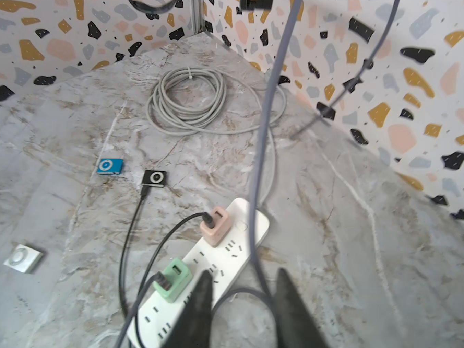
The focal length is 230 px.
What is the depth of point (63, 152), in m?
0.455
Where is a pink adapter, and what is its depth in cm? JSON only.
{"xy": [217, 225], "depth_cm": 32.1}
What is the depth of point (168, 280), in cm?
26.4
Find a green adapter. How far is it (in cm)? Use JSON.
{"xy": [174, 279], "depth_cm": 28.0}
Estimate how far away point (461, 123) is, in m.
0.398
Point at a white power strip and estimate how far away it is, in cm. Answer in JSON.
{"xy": [229, 248], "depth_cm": 35.0}
